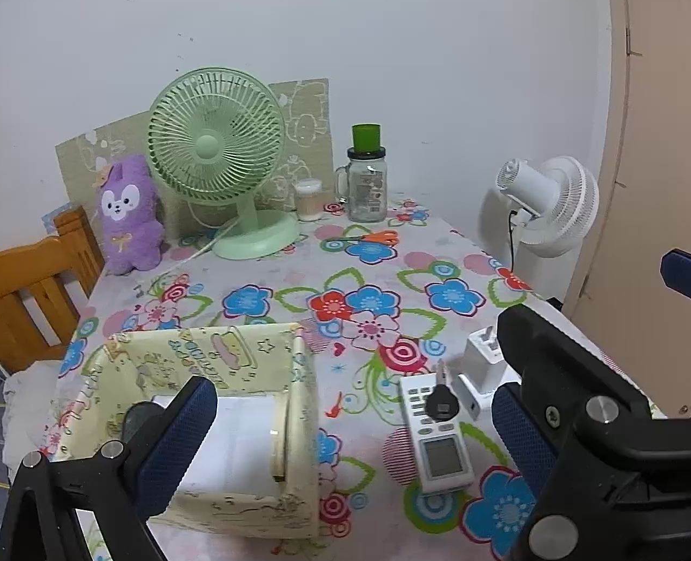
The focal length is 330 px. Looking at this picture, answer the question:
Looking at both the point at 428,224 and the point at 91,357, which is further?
the point at 428,224

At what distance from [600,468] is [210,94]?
1.615 feet

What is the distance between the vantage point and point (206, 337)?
265 mm

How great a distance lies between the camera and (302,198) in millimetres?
640

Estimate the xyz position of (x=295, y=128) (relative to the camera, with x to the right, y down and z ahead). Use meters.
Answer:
(-0.103, -0.313, 0.627)

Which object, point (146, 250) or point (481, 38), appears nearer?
point (146, 250)

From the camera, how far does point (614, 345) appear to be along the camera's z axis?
1045 mm

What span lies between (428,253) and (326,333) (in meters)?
0.235

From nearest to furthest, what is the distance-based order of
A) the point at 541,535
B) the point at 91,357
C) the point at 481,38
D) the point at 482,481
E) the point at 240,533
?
the point at 541,535 → the point at 240,533 → the point at 482,481 → the point at 91,357 → the point at 481,38

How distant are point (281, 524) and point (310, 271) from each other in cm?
38.3

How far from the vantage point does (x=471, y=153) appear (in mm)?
786

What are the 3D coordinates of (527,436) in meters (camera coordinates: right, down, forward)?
(0.044, 0.038, 0.066)

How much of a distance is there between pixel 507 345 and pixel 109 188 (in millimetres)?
669

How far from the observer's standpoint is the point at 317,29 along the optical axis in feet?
1.707

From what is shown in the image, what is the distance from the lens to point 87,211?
21.24 inches

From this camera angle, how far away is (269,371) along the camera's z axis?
0.283 meters

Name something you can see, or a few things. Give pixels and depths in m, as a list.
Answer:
- yellow fabric bin (219, 356): 0.273 m
- white remote (437, 439): 0.250 m

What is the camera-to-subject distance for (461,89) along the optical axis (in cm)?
67.8
